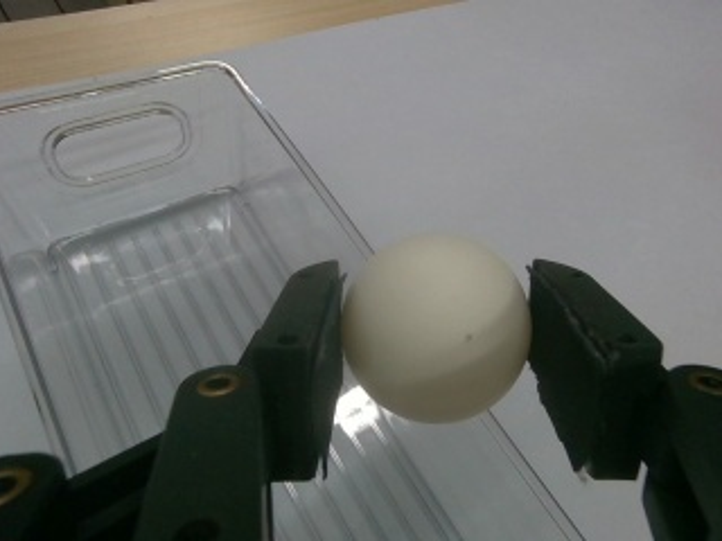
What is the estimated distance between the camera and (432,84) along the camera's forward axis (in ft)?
1.094

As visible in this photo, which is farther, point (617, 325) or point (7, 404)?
point (7, 404)

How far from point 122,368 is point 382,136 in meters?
0.190

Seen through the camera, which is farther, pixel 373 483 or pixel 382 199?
pixel 382 199

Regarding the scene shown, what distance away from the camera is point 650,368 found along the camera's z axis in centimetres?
6.7

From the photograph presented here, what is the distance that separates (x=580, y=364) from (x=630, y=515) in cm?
16.8

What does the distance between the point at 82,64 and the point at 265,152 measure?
0.182 meters

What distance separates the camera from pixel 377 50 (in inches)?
13.61

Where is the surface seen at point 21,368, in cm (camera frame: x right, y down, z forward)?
(-13.3, 3.9, 19.8)

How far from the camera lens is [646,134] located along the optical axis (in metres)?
0.341

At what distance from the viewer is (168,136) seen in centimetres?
22.5

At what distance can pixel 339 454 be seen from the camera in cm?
19.5

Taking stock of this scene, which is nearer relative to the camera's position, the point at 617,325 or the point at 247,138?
the point at 617,325

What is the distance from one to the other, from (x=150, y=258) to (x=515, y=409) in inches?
7.11

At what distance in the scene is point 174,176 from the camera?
9.43 inches

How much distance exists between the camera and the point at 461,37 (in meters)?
0.372

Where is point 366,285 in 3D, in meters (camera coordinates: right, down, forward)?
(0.001, 0.003, 0.093)

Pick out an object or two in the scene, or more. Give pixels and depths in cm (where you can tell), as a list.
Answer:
- white ball (434, 327): 8.4 cm
- long clear plastic bin (122, 258)
